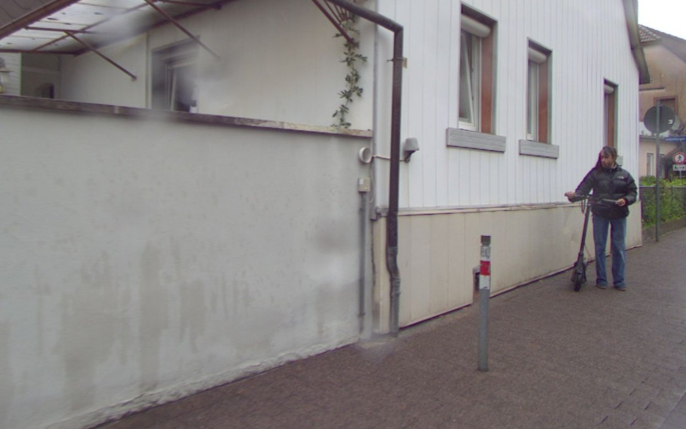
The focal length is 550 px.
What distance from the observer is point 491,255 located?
20.7 feet

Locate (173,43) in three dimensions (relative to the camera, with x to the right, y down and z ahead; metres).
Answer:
(-2.03, -1.98, 6.30)

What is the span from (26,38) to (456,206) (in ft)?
19.1

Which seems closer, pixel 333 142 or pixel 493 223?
pixel 333 142

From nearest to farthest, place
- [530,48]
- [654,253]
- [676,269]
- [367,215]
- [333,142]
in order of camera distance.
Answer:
1. [333,142]
2. [367,215]
3. [530,48]
4. [676,269]
5. [654,253]

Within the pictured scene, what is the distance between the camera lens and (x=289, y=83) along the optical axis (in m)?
5.23

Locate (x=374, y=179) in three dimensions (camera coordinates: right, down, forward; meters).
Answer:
(0.25, -0.29, 4.68)

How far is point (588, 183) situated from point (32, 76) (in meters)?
9.10

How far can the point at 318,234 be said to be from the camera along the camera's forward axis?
14.0 feet

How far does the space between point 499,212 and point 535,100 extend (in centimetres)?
242

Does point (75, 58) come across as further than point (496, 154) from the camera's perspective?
Yes

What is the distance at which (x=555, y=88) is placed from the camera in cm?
797

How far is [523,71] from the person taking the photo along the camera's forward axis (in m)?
7.08

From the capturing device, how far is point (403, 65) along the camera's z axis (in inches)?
194

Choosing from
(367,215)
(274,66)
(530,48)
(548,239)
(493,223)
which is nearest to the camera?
(367,215)

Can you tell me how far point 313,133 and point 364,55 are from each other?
0.98m

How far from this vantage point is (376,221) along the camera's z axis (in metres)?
4.72

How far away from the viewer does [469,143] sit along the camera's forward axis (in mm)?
5902

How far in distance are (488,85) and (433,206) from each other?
1.99 metres

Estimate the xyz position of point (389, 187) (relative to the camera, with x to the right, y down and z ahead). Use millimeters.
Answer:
(392, -229, 4816)

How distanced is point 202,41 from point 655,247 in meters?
9.41

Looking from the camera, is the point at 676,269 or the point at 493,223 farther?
the point at 676,269

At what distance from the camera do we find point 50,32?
646 centimetres
